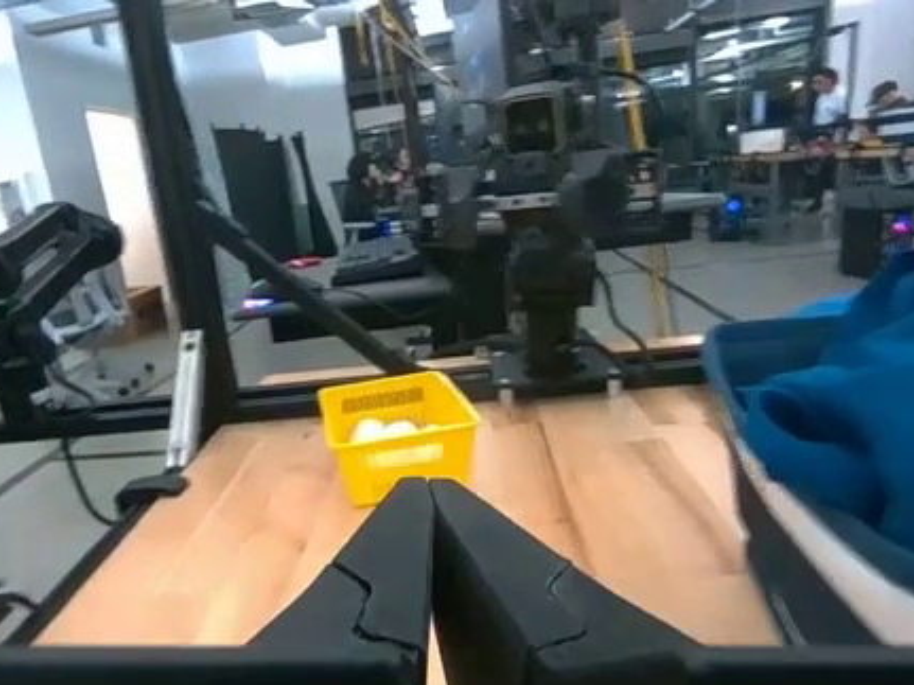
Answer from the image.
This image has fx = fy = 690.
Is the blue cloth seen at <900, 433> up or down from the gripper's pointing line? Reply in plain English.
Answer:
In the tool frame, pointing straight at the blue cloth seen at <900, 433> requires the gripper to move down.
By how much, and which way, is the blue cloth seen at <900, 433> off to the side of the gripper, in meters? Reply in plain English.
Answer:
The left-right offset of the blue cloth seen at <900, 433> with respect to the end effector is 0.132 meters right.
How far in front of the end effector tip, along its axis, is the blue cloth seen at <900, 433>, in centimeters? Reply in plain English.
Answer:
Ignoring sideways offset, the blue cloth seen at <900, 433> is ahead of the fingertips along the tool axis by 7.1 centimeters.
